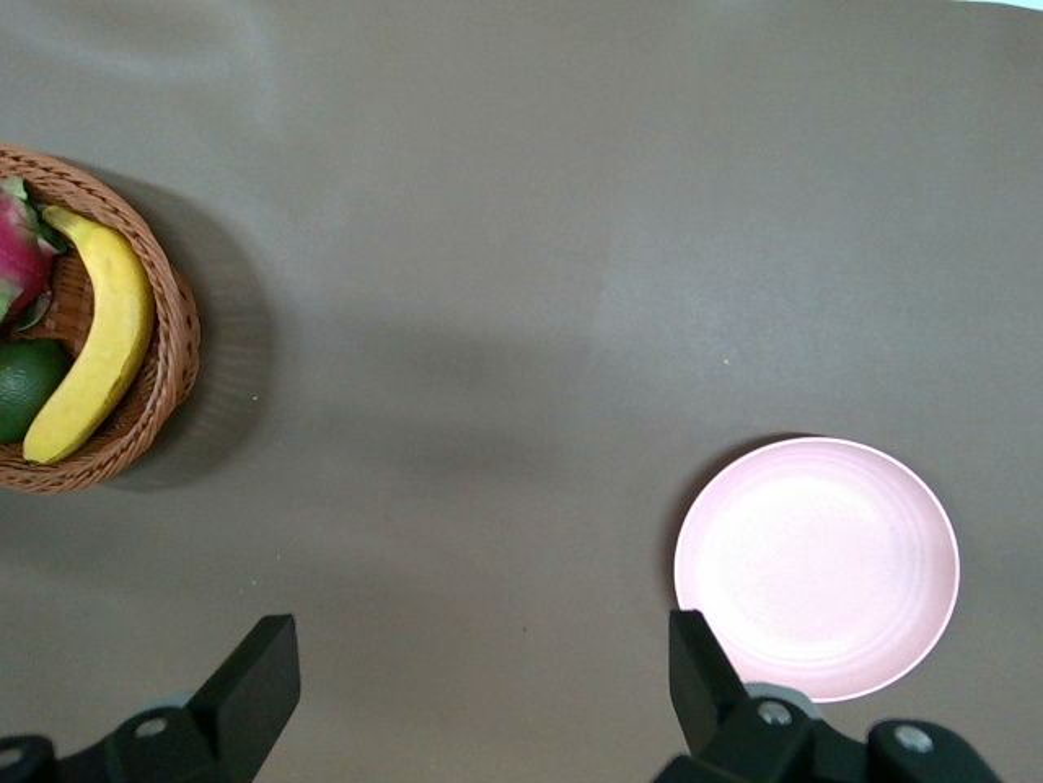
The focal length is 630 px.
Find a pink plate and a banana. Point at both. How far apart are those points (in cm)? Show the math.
Pink plate: at (817, 558), depth ~ 46.9 cm
Banana: at (106, 366), depth ~ 47.1 cm
Offset in the image plane ~ 55.3 cm
Depth offset = 47.1 - 46.9 = 0.2 cm
Distance = sqrt(offset in the image plane**2 + depth offset**2) = sqrt(55.3**2 + 0.2**2) = 55.3 cm
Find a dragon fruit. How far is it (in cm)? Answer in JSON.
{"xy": [30, 243], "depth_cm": 45.5}
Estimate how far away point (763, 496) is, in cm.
46.8
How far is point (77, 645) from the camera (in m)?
0.56
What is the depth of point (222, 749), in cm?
11.2
